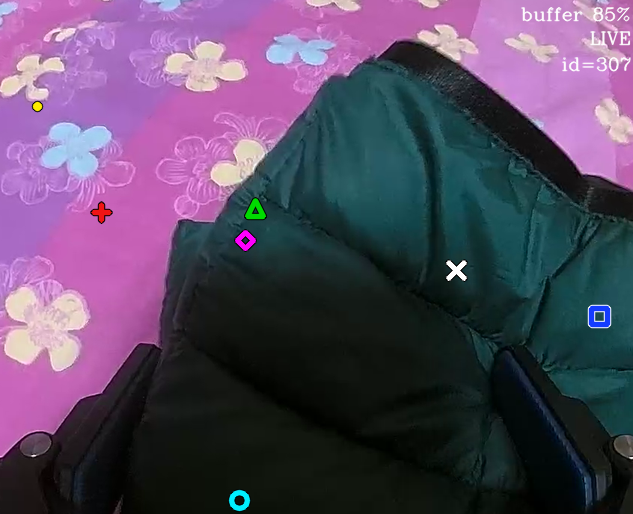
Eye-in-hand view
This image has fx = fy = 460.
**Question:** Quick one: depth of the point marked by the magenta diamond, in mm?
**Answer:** about 107 millimetres

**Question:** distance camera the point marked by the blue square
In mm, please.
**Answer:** about 107 millimetres

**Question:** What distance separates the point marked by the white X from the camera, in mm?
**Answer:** about 109 millimetres

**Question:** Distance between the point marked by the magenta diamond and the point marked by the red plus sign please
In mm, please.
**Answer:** about 110 millimetres

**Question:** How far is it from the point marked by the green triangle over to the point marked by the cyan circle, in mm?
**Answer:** about 66 millimetres

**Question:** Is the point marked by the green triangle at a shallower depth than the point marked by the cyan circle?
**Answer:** no

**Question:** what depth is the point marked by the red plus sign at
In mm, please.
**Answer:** about 184 millimetres

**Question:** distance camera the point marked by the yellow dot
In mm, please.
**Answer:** about 211 millimetres

